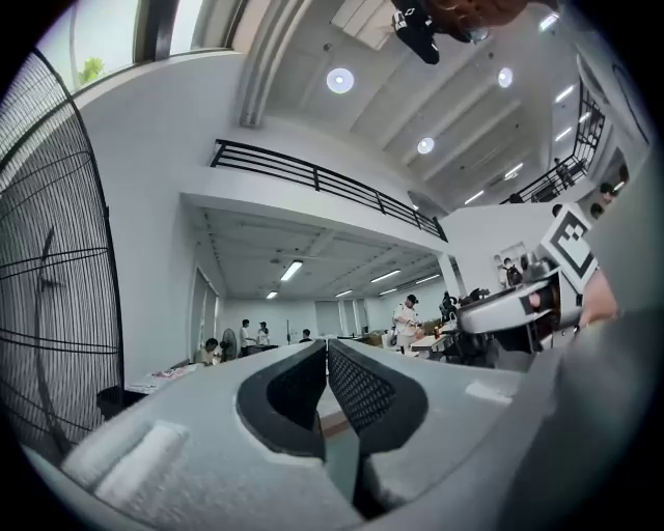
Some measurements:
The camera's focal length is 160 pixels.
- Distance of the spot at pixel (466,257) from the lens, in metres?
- Approx. 3.899 m.
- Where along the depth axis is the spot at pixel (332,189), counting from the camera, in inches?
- Approx. 101.4 in.
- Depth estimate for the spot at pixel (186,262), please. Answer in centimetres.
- Approx. 161.3 cm.
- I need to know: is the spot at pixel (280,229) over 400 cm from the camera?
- No.
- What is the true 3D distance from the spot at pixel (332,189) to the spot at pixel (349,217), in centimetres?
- Approx. 78.7 cm.
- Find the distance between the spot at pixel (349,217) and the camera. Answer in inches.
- Approx. 85.1 in.
